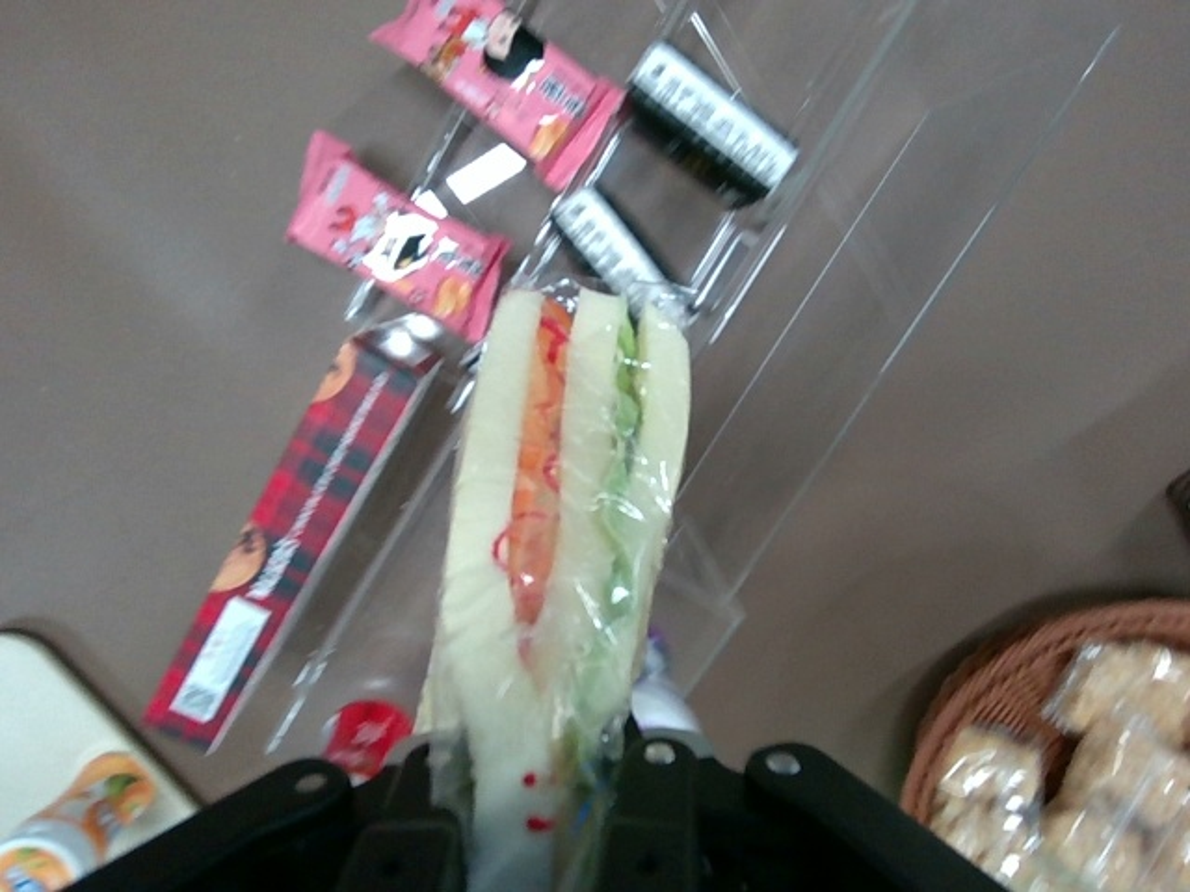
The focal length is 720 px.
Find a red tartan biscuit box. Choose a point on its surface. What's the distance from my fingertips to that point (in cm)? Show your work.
Where the fingertips would meet: at (557, 693), depth ≈ 15.5 cm
Red tartan biscuit box: at (365, 398), depth ≈ 34.1 cm
Forward = object depth - fingertip depth = 34.1 - 15.5 = 18.6 cm
Right of the fingertips ≈ -10.4 cm
Down from the fingertips ≈ -7.7 cm
Distance = √(forward² + right² + down²) = √(18.6² + (-10.4)² + (-7.7)²) = 22.7 cm
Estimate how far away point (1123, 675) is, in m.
0.47
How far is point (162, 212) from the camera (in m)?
0.42
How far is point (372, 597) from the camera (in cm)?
46.9
